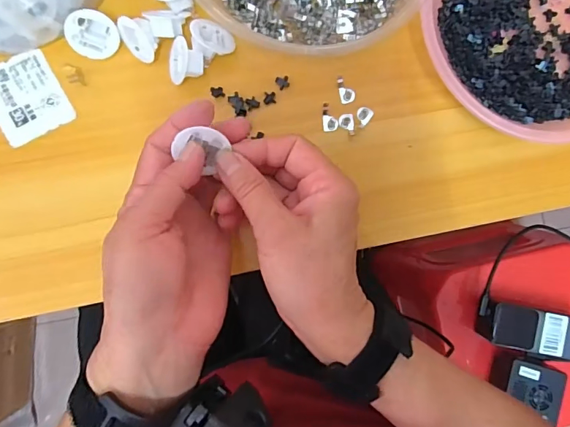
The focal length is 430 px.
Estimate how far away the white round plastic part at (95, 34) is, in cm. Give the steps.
Opposite edges: (63, 34), (119, 34)
Actual size: about 4.0 cm
Size in the image = 119 - 63 = 56 px
Depth = focal length * actual size / size in the image = 430 * 4.0 / 56 = 30.7 cm
